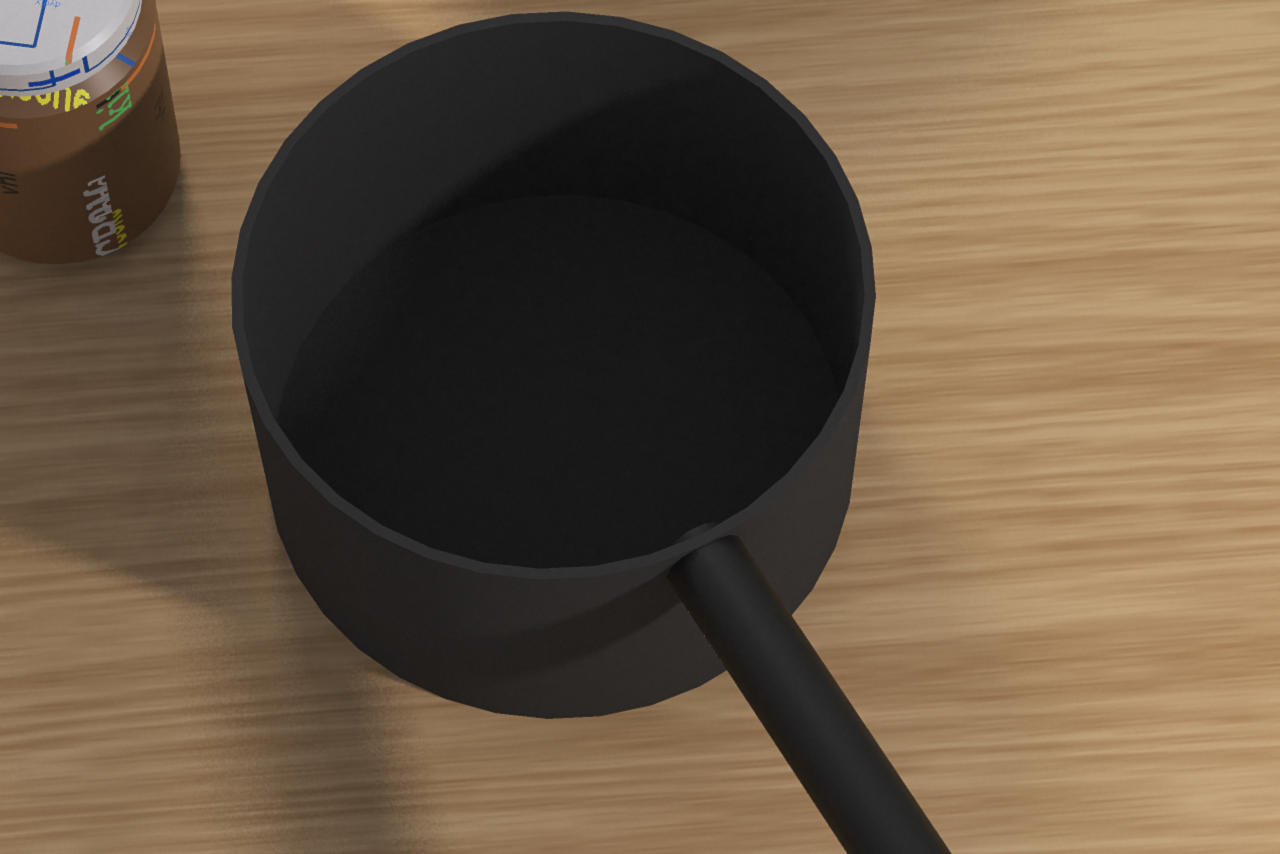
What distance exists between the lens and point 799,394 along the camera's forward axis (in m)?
1.432

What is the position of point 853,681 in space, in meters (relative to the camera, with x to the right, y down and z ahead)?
(0.058, 0.070, 1.396)

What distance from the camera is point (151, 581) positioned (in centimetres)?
141.1

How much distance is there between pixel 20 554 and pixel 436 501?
0.381 feet

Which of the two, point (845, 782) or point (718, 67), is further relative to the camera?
point (718, 67)

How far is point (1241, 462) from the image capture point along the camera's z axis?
142.6 centimetres

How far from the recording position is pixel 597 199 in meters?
1.461

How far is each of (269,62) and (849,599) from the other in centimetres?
23.9

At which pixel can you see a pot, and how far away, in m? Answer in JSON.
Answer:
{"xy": [571, 381], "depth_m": 1.434}

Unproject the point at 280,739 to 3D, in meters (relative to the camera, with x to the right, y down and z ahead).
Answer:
(-0.098, 0.085, 1.390)

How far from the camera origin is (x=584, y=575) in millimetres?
1306

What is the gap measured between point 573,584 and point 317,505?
7.2 centimetres

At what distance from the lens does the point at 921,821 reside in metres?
1.258

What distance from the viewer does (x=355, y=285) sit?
57.03 inches

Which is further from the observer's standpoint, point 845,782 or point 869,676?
point 869,676

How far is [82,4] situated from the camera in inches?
53.92

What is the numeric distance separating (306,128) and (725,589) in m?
0.177
